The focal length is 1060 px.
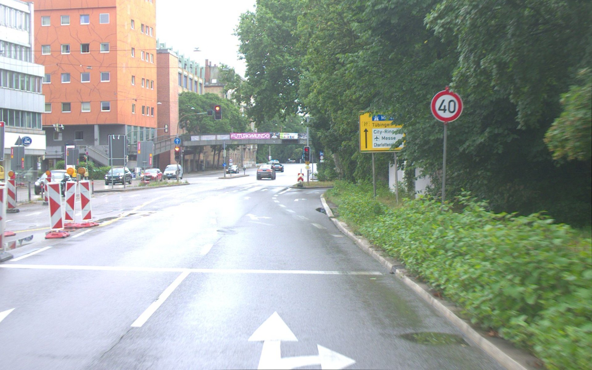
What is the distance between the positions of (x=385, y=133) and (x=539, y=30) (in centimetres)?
1977

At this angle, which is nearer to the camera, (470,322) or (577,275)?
(577,275)

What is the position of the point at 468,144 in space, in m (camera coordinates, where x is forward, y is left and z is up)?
(24.89, -4.10, 0.85)

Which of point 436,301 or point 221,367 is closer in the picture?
point 221,367

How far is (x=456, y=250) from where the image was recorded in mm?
11959

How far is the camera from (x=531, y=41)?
50.2ft

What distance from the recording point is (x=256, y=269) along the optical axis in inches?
689

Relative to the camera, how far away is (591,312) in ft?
23.9

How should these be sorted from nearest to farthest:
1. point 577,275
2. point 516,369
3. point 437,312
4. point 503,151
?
point 516,369 < point 577,275 < point 437,312 < point 503,151

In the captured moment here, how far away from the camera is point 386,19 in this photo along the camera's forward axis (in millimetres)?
24952

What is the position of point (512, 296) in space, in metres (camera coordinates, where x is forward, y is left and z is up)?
(9.37, -1.94, -1.02)

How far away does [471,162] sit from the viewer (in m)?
27.6

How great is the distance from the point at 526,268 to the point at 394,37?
1733cm

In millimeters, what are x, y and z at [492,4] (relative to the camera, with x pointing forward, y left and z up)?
(15071, -2828, 2509)

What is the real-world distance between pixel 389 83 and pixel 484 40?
12230 millimetres

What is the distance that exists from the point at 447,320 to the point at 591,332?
11.3 feet

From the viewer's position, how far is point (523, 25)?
15.2m

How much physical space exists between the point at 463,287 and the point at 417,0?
56.2ft

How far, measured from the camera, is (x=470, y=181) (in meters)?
32.8

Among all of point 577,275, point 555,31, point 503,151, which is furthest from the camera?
point 503,151

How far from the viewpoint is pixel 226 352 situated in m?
9.18

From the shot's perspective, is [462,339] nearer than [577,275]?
No

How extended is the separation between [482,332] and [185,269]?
7860 millimetres
